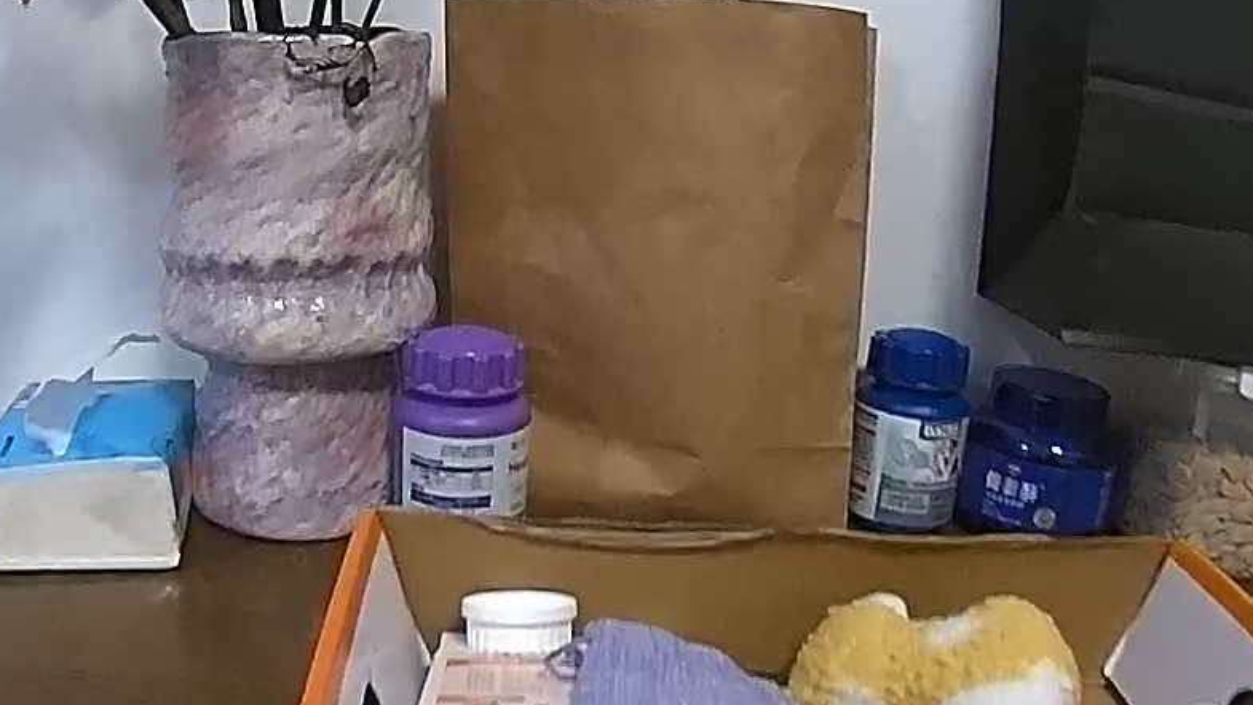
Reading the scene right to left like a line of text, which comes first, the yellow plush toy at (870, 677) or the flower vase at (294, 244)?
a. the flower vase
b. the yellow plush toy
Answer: b
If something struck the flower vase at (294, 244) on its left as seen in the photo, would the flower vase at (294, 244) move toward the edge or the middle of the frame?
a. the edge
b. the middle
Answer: b
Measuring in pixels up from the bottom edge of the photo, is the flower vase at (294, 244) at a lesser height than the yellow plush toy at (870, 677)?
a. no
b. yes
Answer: a
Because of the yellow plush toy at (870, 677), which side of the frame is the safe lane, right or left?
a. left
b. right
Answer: a
